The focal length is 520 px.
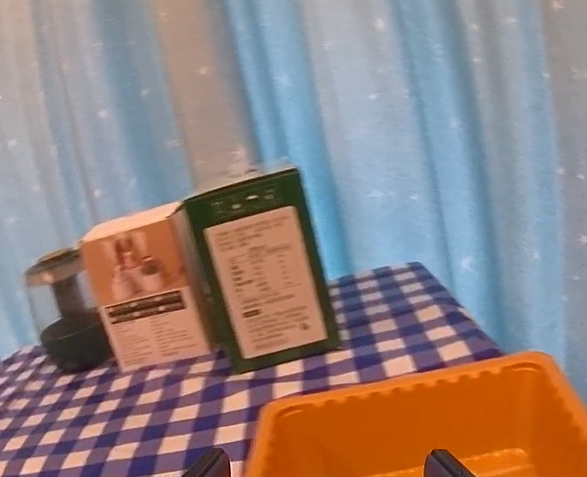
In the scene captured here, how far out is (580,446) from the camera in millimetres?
252

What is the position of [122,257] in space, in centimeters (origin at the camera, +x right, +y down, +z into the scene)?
(-21.0, 1.9, 63.5)

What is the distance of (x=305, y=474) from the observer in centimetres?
35.3

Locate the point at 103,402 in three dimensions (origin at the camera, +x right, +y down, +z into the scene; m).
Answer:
(-0.229, 0.186, 0.584)

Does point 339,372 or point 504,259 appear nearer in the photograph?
point 339,372

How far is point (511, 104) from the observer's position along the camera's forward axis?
738 millimetres

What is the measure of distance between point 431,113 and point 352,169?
0.520ft

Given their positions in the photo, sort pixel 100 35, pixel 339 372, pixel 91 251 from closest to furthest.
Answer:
pixel 339 372 < pixel 91 251 < pixel 100 35

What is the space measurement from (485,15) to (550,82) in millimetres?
139

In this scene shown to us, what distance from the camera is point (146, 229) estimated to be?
62.5cm

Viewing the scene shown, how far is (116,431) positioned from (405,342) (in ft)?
1.05

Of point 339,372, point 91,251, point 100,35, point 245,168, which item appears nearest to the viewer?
point 339,372

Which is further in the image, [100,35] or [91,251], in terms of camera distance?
[100,35]

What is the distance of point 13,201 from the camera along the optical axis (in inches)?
40.45

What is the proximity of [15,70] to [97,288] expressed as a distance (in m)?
0.59

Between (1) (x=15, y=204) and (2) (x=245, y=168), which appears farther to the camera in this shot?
(1) (x=15, y=204)

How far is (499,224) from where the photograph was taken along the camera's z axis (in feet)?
2.69

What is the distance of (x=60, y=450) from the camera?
49.2 cm

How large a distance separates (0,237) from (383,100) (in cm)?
85.7

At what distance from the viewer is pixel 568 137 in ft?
2.37

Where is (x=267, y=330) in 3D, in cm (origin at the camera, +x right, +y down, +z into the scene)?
(-2.8, 9.7, 56.4)

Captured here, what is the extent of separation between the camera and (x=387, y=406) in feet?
1.16

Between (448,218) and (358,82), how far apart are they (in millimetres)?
264
